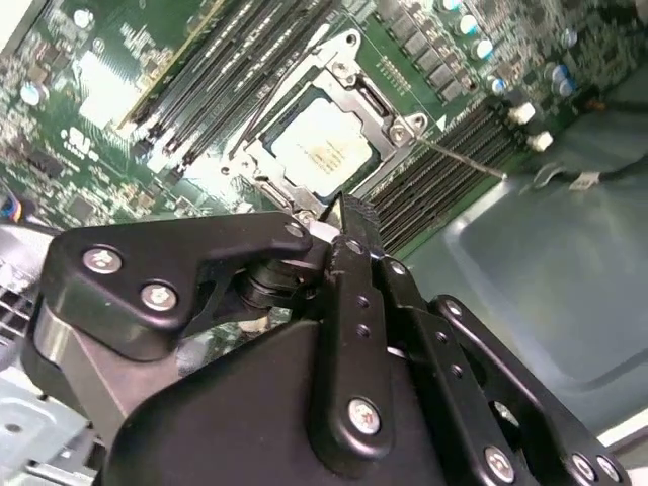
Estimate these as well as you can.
In camera coordinates, the cpu @ (326,154) has a depth of 21.7 centimeters.
Of the pair the point at (472,406) and the point at (78,163), the one farther out is the point at (78,163).
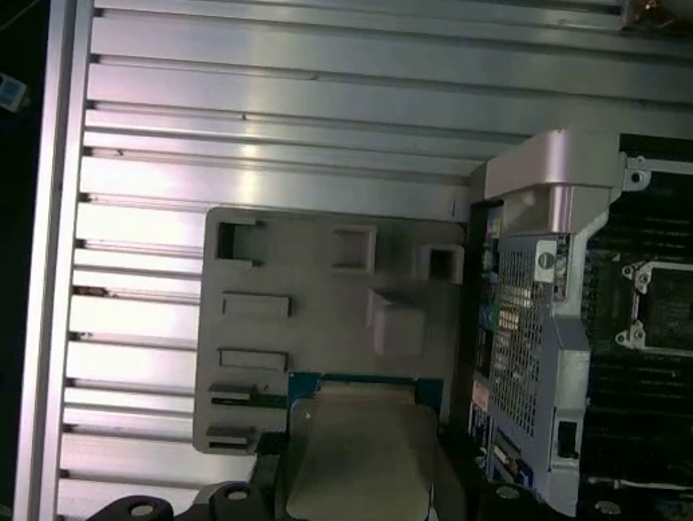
In camera coordinates, the point at (487,177) has a depth of 39.7 centimeters.
Of the pair the grey tray @ (305,275) and the point at (344,411), the one farther out is the grey tray @ (305,275).
